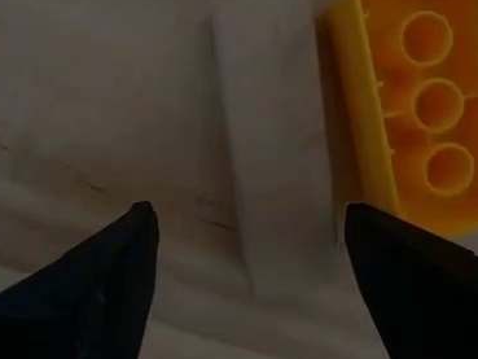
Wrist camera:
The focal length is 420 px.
### Viewing this image upside down (turned, not mirrored), which side of the yellow three-stud brick at (437, 99) is the tan wooden block at (273, 157) on, left or right?
A) left B) right
B

### To line up the gripper with the yellow three-stud brick at (437, 99), which way, right or left, should the yellow three-stud brick at (437, 99) be moved in the camera's view?
A) right B) left
B

